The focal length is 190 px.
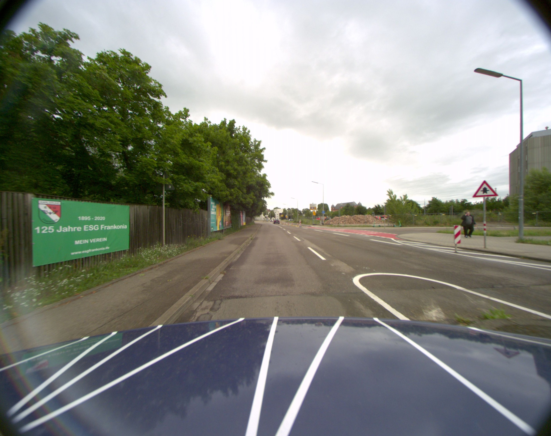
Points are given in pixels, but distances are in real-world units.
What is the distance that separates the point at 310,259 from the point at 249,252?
3032 mm

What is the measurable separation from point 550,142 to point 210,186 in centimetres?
9214

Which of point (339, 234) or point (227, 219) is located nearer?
point (227, 219)

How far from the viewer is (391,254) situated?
9322 millimetres

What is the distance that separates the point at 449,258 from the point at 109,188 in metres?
14.6

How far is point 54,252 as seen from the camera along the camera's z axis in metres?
4.58

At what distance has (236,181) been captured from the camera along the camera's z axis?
16.5 meters

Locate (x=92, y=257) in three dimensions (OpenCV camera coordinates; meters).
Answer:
(-5.18, 1.04, 5.44)

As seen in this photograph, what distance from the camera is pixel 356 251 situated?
1023 cm

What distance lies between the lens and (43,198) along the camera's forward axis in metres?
5.85

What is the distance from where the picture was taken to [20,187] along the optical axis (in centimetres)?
540

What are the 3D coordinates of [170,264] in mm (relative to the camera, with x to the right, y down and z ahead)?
(-3686, 1535, 6723)

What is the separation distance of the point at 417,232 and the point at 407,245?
15.5 meters

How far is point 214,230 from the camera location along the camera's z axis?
1449 centimetres

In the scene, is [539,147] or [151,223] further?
[539,147]

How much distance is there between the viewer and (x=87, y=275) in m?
5.04

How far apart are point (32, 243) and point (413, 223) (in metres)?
38.1

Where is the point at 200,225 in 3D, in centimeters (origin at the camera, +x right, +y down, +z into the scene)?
(-473, 33, 1210)

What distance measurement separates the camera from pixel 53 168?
7.68 m

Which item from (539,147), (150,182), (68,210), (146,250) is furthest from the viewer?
(539,147)

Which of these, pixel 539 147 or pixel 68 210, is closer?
pixel 68 210

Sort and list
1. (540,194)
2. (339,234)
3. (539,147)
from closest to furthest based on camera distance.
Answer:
(339,234)
(540,194)
(539,147)

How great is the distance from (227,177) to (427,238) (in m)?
17.9
